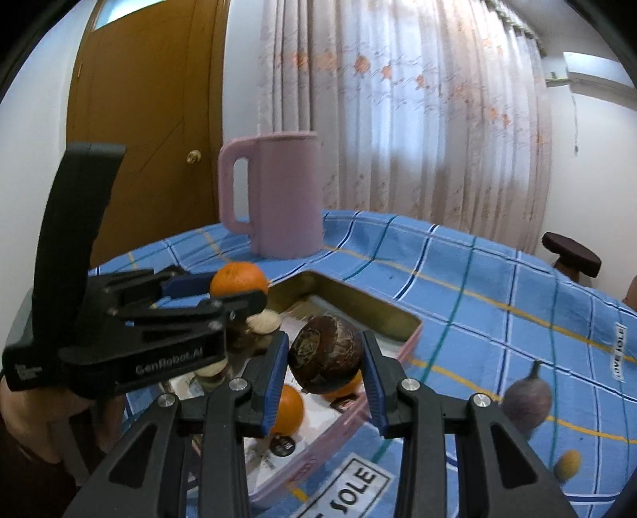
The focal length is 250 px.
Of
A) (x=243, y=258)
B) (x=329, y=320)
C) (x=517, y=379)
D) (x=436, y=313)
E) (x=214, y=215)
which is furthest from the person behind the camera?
(x=214, y=215)

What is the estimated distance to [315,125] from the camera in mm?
884

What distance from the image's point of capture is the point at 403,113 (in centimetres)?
96.9

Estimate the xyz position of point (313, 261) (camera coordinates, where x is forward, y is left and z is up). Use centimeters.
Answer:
(40.4, 1.3, 2.0)

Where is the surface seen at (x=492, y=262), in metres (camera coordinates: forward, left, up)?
(0.304, -0.258, 0.018)

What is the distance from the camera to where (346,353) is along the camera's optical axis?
0.321 feet

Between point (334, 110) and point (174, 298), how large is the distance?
3.268ft

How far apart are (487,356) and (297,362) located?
0.218 meters

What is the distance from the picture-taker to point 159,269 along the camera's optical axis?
360mm

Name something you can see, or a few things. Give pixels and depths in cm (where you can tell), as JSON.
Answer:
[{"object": "orange", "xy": [238, 279], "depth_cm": 17.2}, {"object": "purple fig", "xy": [526, 401]}, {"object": "small yellow fruit", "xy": [567, 464]}, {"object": "dark brown passion fruit", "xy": [325, 354], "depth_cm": 9.8}]

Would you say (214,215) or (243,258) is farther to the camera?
(214,215)

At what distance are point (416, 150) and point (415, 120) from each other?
16.0 cm

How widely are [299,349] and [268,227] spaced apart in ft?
1.054

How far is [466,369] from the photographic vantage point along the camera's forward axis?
0.194m

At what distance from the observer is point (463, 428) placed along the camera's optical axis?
0.198 feet

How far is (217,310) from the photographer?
0.124m

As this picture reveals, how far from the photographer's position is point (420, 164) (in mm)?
1075

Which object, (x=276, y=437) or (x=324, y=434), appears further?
(x=276, y=437)
